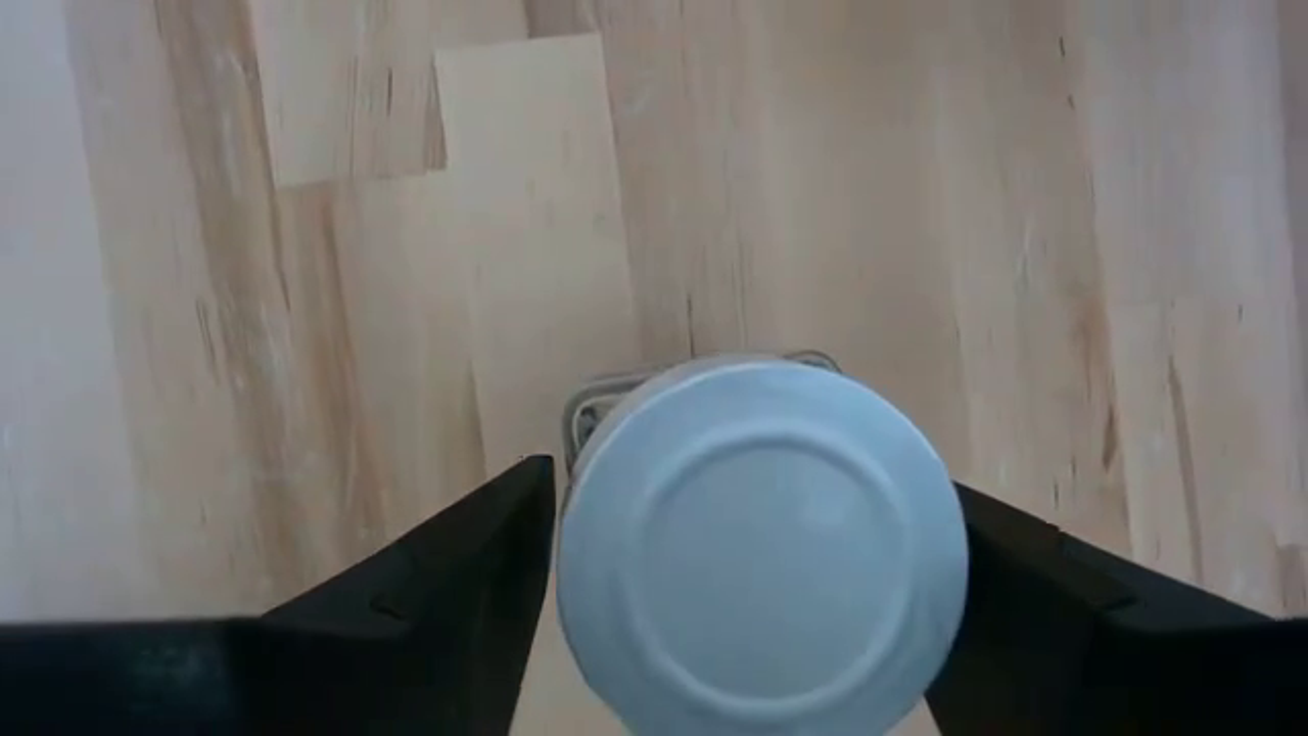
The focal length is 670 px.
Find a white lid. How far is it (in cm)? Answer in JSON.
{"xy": [765, 540], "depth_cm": 7.0}
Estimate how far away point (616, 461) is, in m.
0.072
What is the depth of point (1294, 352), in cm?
19.0
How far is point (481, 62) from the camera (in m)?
0.172
